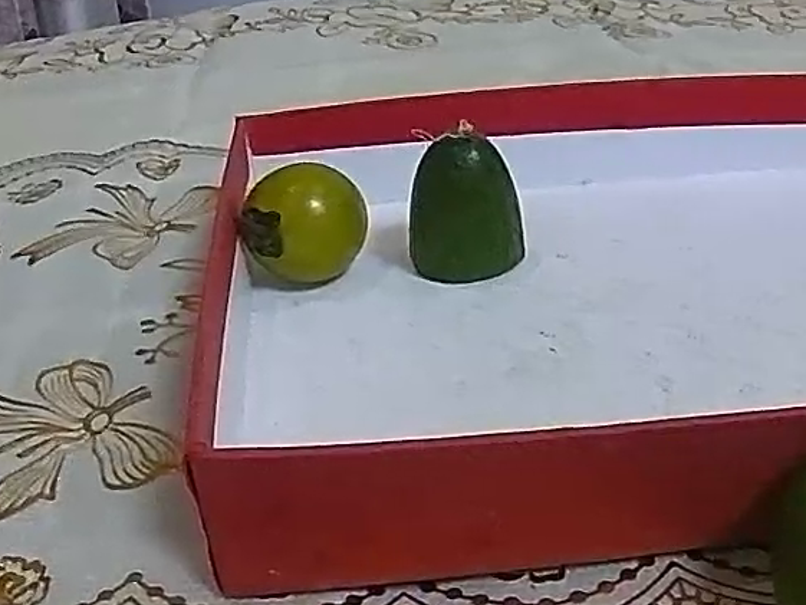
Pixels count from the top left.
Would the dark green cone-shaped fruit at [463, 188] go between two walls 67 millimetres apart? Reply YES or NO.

YES.

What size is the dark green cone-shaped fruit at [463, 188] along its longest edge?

44 millimetres.

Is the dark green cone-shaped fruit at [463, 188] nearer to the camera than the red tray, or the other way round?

The red tray.

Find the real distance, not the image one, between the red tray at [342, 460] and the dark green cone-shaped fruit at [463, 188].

126 millimetres.

